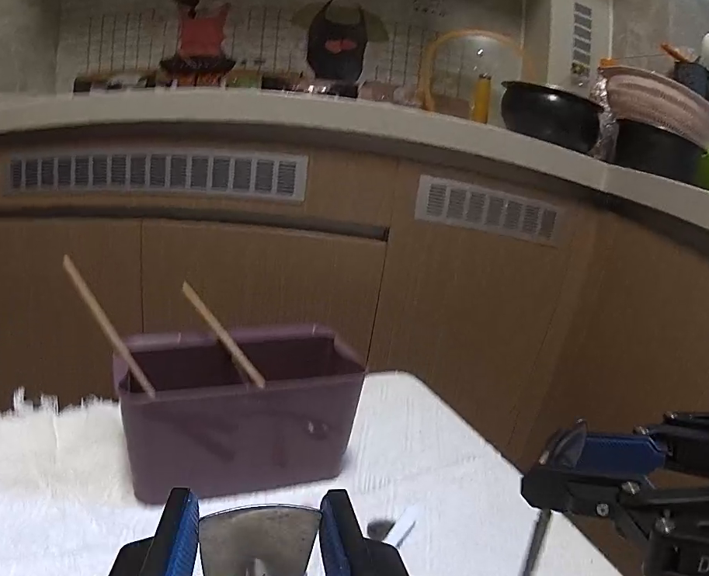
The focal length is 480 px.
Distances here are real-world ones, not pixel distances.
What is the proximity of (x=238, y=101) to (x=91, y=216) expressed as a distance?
0.351 m

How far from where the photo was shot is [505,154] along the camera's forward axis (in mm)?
796

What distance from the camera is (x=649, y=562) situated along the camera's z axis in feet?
0.380

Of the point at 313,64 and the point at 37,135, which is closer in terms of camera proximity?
the point at 37,135

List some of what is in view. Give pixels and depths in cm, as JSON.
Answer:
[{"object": "small metal spatula", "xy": [258, 542], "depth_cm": 11.0}, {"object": "cluttered counter", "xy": [613, 116], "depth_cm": 85.4}, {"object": "purple two-compartment utensil box", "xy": [234, 408], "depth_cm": 31.6}]

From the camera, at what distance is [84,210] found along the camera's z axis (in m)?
0.792

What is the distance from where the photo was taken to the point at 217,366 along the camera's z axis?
0.381 m

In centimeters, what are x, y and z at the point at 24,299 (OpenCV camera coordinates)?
(-68.0, -0.3, 82.9)

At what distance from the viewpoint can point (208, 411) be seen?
30.7 cm

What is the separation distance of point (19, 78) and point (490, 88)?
1244 millimetres

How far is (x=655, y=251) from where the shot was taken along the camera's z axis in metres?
0.698

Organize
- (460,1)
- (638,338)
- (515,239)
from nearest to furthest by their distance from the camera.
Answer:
(638,338) < (515,239) < (460,1)

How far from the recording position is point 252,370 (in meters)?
0.376

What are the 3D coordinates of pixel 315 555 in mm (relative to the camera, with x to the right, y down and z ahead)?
(-22, 187, 300)

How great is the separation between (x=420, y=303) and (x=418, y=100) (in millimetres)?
719

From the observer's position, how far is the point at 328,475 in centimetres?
38.6

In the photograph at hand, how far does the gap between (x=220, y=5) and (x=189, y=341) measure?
1.227 meters

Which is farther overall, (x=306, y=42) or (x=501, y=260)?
(x=306, y=42)
